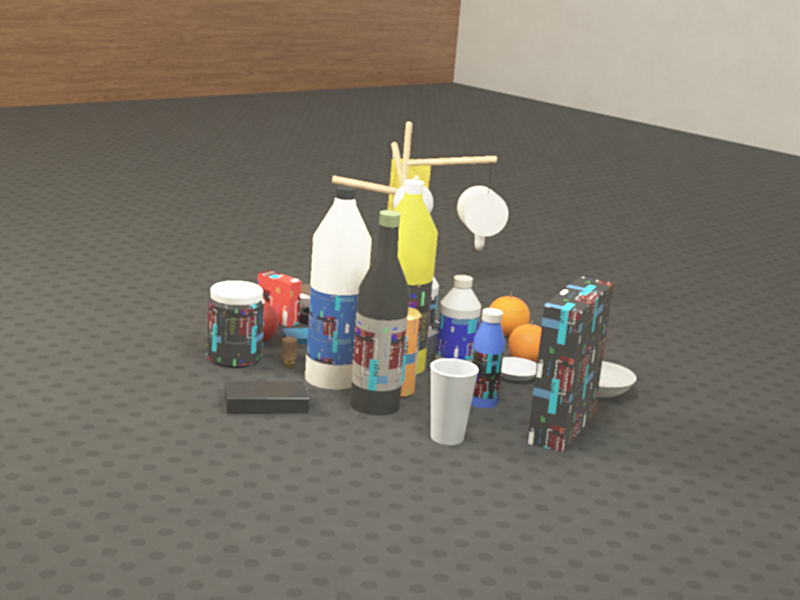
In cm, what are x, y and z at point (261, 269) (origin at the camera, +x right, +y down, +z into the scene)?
(-28.2, -6.2, 241.0)

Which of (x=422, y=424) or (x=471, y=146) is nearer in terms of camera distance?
(x=422, y=424)

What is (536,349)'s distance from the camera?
1.984 meters

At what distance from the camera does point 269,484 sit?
152.6cm

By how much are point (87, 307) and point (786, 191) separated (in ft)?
7.594

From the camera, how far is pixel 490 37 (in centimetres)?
516.2

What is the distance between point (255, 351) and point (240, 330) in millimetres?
50

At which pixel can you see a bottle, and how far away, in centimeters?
(381, 327), 171.7 centimeters

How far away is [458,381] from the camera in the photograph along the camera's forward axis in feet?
5.393

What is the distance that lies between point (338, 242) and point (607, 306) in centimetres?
41.3

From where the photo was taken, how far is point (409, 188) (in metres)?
1.855

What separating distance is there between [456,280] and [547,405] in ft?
1.118

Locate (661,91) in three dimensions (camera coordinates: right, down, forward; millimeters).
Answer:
(1015, -810, 4595)

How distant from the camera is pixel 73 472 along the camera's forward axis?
4.966ft

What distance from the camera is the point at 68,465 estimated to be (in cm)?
153.1

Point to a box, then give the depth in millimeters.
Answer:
(569, 362), 1649 millimeters

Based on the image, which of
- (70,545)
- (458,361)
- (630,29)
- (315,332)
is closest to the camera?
(70,545)

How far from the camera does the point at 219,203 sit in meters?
2.899

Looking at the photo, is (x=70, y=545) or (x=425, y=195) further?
(x=425, y=195)
